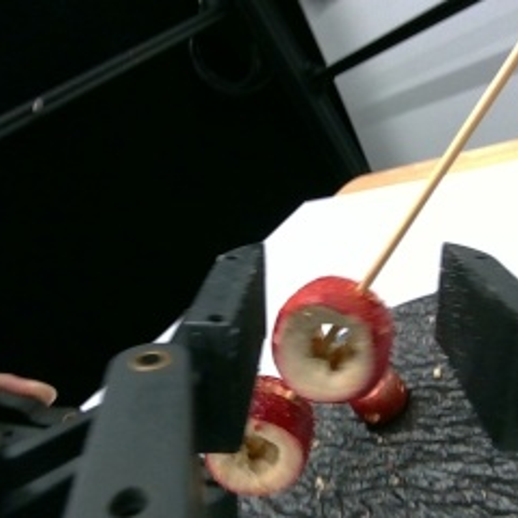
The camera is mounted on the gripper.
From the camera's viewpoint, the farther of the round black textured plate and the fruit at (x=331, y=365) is the round black textured plate.
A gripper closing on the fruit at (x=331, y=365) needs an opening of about 3 centimeters.
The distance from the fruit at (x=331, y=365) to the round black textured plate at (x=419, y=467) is 11 centimeters.
